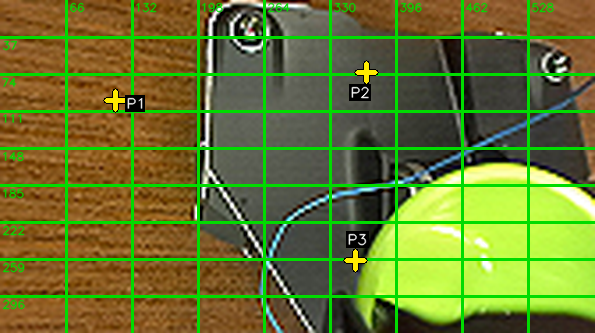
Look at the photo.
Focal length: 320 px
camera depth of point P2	21.1 inches
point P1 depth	23.7 inches
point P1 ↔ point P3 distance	20.4 inches
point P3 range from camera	16.3 inches
